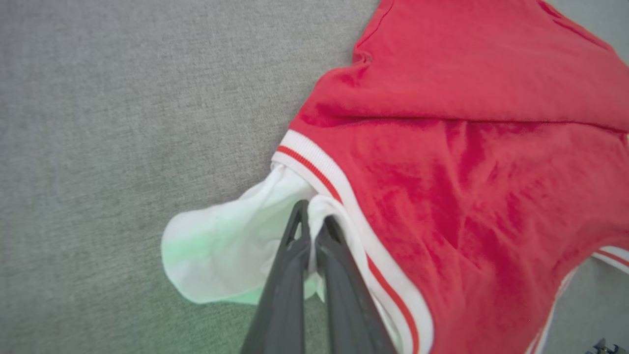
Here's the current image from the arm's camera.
the spot at pixel <203, 175> vs the spot at pixel <468, 171> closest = the spot at pixel <203, 175>
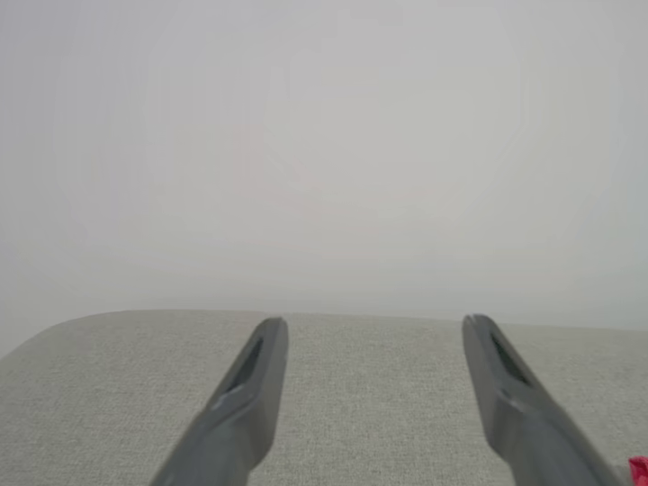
the spot at pixel <353, 266> vs the spot at pixel <108, 39> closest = the spot at pixel <108, 39>
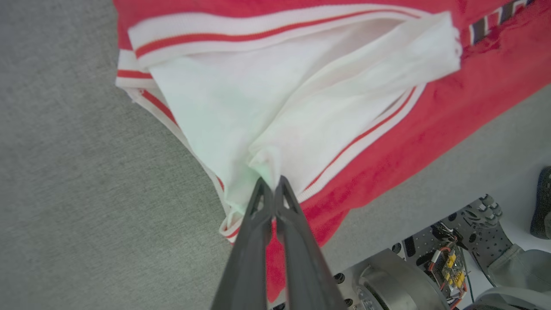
the spot at pixel <179, 274> vs the spot at pixel <161, 143> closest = the spot at pixel <161, 143>
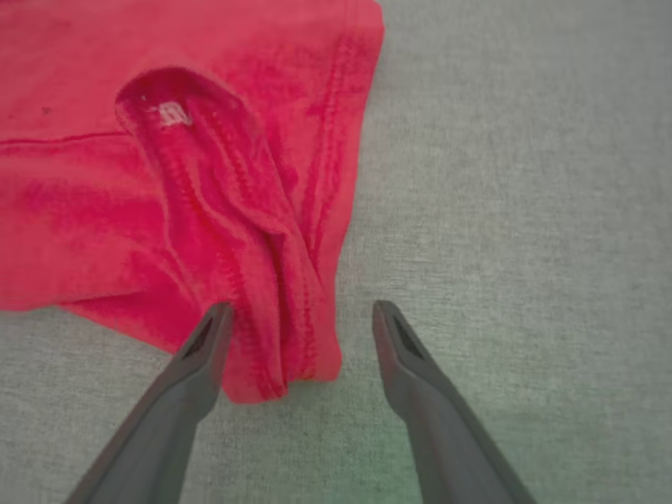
the spot at pixel <600, 53> vs the spot at pixel <615, 194> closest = the spot at pixel <615, 194>
